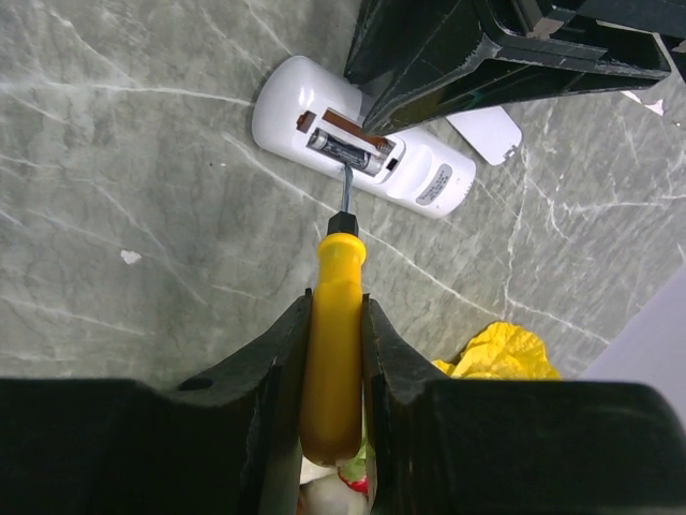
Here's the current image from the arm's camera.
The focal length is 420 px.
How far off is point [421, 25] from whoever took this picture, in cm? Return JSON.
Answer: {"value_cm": 17.9}
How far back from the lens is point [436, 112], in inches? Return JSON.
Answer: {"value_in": 7.4}
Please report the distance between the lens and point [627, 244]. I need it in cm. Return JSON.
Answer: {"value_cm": 44.2}
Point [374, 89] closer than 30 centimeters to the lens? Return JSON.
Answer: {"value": true}
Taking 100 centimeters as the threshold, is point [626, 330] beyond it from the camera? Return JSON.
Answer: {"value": false}
